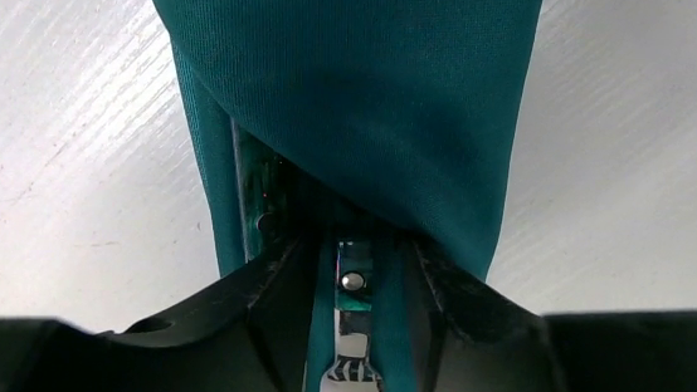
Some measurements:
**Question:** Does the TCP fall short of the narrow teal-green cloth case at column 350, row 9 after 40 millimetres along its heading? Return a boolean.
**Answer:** False

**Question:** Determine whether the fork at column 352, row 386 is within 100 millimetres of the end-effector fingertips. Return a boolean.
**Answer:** True

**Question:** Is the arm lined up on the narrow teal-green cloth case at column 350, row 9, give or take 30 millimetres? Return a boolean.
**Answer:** False

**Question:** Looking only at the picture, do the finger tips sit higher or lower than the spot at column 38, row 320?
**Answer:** Higher

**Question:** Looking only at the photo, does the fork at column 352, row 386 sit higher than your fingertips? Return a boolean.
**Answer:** False

